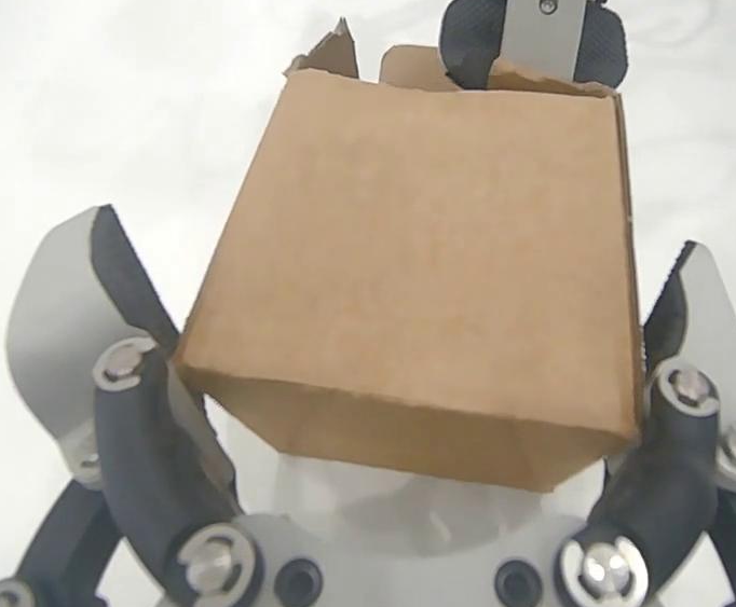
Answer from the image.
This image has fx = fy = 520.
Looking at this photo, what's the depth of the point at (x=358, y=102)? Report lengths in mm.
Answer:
Approximately 115 millimeters
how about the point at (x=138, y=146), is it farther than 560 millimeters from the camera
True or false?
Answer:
False
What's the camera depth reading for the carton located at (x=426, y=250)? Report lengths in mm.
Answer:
Approximately 97 millimeters
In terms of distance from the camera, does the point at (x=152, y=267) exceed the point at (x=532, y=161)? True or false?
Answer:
True
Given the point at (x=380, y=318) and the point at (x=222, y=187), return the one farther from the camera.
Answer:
The point at (x=222, y=187)
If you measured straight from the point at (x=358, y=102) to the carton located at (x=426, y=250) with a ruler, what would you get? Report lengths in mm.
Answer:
Approximately 42 millimeters
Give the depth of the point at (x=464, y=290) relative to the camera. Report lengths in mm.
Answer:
Approximately 93 millimeters
